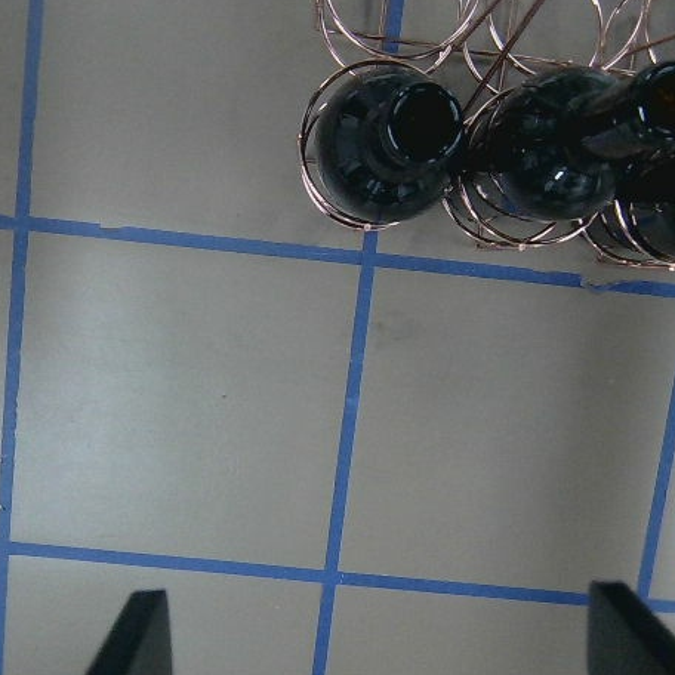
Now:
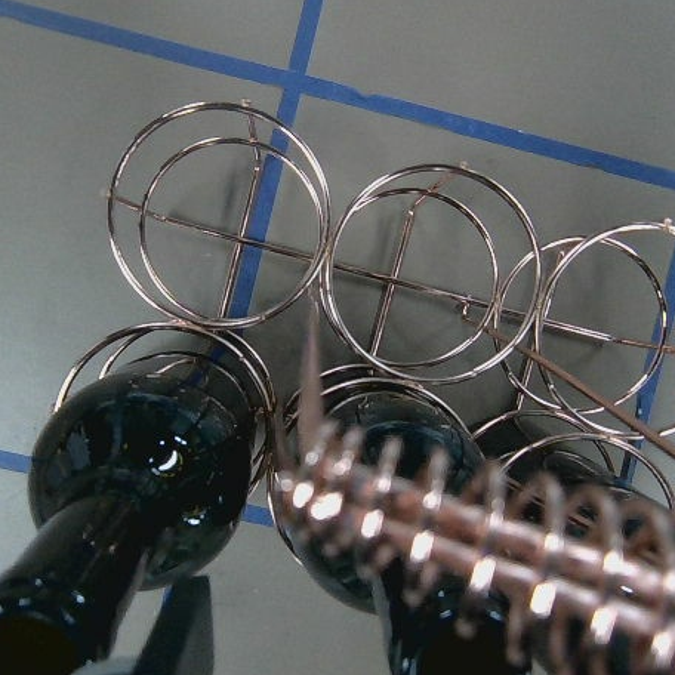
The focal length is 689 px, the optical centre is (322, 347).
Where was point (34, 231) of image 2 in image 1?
[218, 54]
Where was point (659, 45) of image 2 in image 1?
out of view
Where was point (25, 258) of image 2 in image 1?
[214, 77]
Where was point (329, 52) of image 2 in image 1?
out of view
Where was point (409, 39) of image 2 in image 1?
out of view
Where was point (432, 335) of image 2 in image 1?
hidden
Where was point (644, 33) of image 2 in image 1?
out of view
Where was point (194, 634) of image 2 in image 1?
on the gripper
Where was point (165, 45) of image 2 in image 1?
out of view
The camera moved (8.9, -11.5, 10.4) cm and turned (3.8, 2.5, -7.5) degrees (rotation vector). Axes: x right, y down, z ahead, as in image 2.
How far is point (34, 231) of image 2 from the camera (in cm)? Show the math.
Match in image 1: (218, 54)
Lens distortion: small
Without the rotation = (218, 54) rotated by (-3.8, -2.5, 7.5) degrees = (226, 92)
Disparity in x = 226 - 34 = 192 px
Pixels from centre = 226 - 322 = -96 px
Depth = (focal length * move right - pixels from centre * move ahead) / disparity = (689 * 8.9 - (-96) * 10.4) / 192 = (6132.1 - (-998.4)) / 192 = 7130.5 / 192 = 37.1 cm
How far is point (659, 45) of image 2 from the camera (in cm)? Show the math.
Match in image 1: out of view, so can't triangulate
Depth by eye: about 38.3 cm
